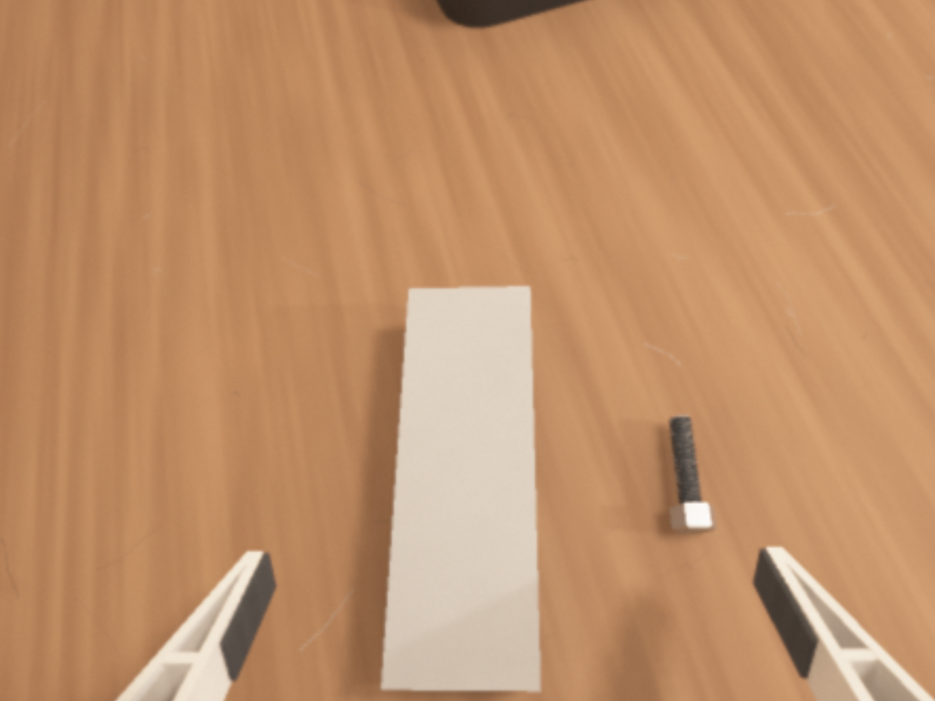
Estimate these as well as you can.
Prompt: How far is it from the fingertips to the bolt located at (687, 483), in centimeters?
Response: around 5.5 cm

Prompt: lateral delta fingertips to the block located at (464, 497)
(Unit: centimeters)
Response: left by 1.1 cm

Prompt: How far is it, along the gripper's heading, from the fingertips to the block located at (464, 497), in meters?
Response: around 0.021 m

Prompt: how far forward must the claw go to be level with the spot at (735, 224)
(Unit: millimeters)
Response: around 99 mm

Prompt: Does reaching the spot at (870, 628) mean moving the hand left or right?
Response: right

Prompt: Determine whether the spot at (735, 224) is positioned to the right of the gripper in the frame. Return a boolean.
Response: true

